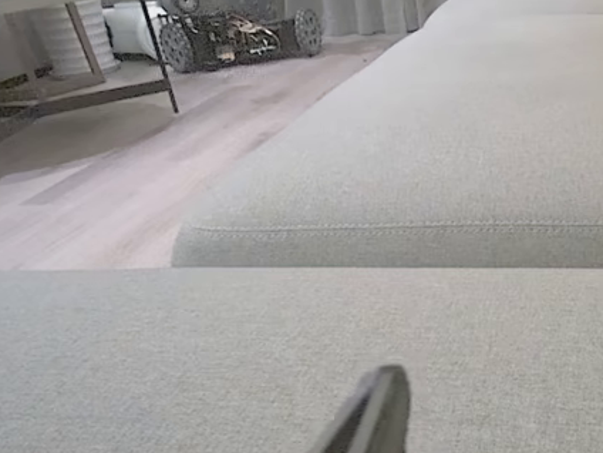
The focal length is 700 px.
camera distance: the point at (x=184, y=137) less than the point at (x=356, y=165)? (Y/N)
N.

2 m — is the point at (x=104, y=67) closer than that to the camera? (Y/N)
N.

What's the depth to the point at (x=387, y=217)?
Approx. 0.68 m.

